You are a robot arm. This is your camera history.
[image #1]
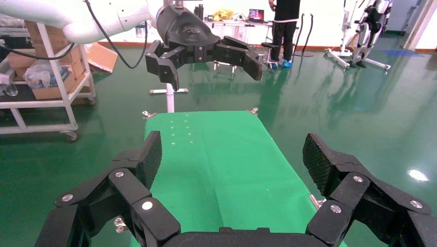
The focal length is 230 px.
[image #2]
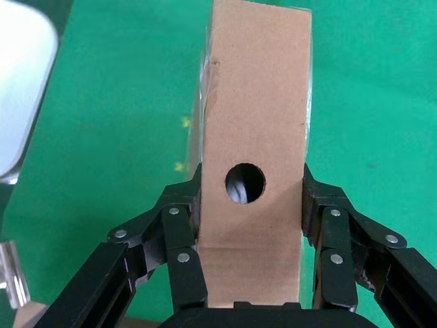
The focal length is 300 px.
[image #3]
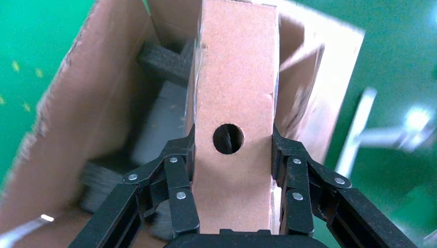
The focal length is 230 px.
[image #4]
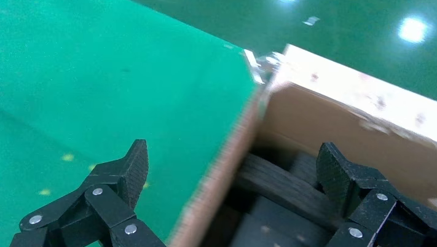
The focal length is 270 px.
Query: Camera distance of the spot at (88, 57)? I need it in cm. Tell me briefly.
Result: About 56.7 centimeters.
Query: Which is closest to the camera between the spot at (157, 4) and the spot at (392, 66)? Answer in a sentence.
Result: The spot at (392, 66) is the nearer one.
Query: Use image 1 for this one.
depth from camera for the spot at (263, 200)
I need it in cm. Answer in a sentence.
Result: The depth is 77.9 centimeters.
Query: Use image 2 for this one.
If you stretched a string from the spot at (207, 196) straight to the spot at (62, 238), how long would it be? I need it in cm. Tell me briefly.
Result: 31.0 centimeters
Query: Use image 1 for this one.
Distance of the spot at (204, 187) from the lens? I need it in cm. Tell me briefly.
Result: Depth: 84.6 centimeters.
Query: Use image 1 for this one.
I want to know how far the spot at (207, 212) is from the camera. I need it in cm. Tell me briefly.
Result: Maybe 74.7 centimeters.
